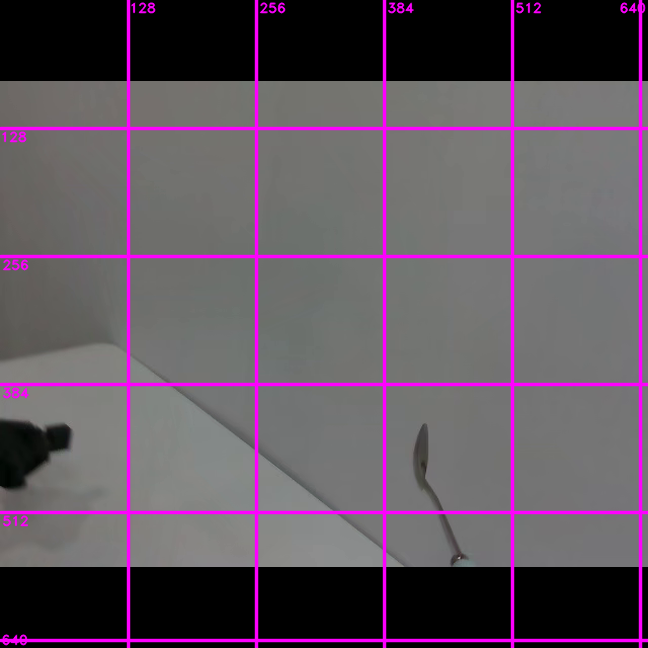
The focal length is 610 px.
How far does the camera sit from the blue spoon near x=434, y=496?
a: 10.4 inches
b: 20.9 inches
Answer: b
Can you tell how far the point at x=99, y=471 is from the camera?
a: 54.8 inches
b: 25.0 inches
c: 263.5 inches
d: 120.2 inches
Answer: b
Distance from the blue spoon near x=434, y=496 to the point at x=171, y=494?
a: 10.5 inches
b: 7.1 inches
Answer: a
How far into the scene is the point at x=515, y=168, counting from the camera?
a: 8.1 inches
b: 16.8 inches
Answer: b
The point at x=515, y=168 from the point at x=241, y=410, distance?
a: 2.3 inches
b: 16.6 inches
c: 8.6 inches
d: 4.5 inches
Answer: b
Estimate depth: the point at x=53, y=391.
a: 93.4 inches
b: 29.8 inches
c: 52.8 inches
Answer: b
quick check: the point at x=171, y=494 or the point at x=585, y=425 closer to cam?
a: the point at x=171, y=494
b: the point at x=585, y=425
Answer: b
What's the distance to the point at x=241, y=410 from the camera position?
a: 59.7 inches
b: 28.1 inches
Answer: b
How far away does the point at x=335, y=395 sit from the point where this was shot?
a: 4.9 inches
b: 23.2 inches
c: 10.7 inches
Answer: b
